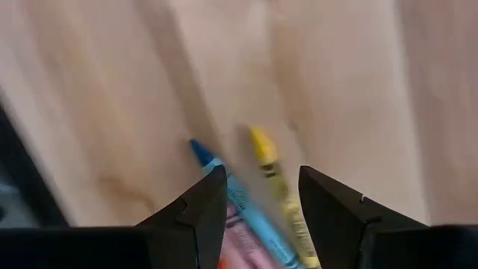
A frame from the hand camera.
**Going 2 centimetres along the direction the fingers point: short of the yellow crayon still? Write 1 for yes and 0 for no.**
0

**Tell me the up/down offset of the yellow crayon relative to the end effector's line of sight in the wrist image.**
up by 0.7 centimetres

